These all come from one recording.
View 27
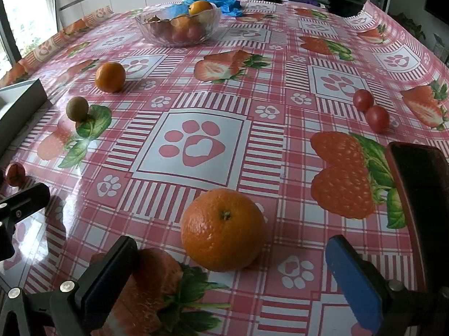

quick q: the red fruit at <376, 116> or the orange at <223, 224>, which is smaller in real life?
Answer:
The red fruit
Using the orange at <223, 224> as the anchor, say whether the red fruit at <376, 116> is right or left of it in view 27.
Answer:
Right
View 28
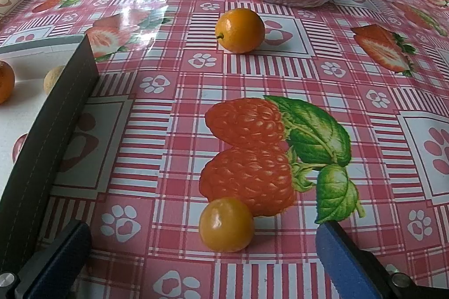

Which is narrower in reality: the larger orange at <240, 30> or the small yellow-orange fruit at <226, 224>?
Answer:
The small yellow-orange fruit
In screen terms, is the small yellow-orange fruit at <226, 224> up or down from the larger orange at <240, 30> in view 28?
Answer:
Down
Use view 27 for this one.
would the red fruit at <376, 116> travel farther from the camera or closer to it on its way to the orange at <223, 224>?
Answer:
Closer
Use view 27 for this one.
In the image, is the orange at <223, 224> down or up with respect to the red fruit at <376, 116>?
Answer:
Down
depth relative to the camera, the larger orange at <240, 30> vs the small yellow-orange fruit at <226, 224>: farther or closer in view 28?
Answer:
Farther
